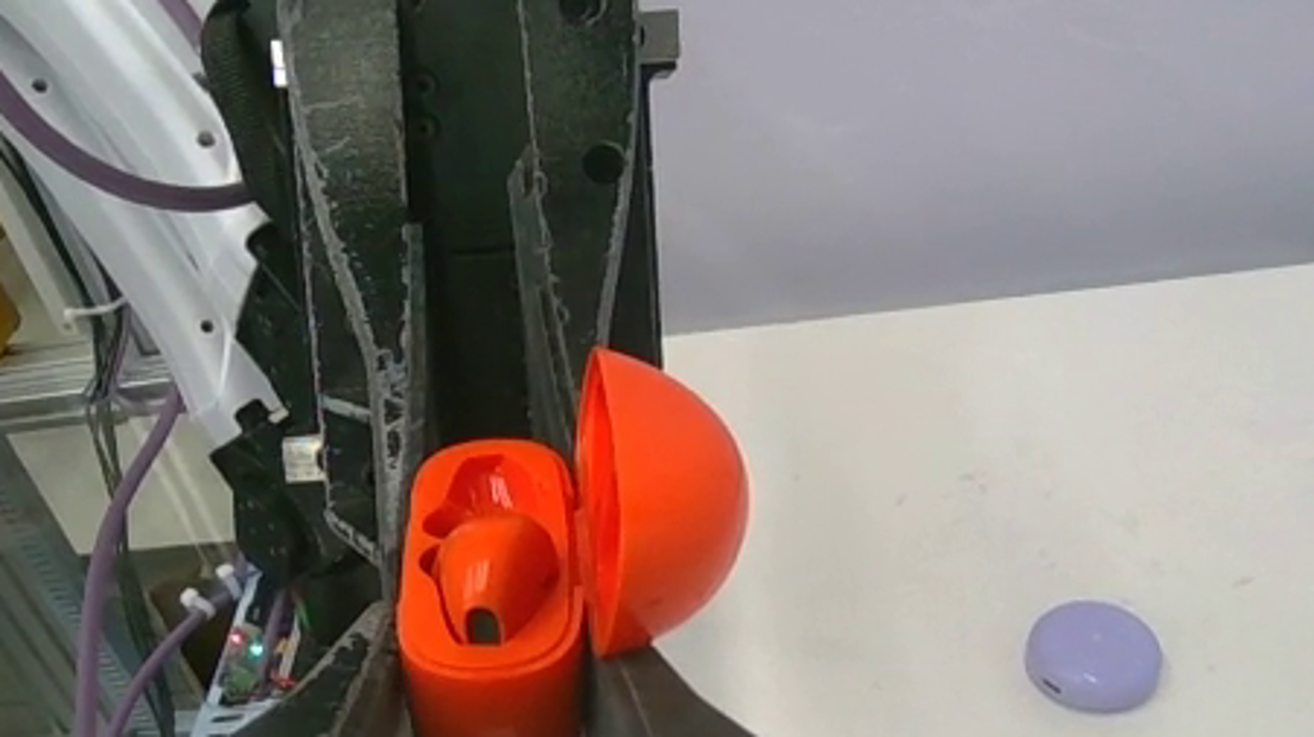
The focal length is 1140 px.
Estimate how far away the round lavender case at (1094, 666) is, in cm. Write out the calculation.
True size ≈ 4.7 cm
Endpoints: (1094, 601), (1094, 715)
Size in the image = 715 - 601 = 114 px
Depth = focal length · true size / size in the image = 1140 · 4.7 / 114 = 47.0 cm
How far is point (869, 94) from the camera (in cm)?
68.7
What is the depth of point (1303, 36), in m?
0.642
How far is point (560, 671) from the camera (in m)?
0.122
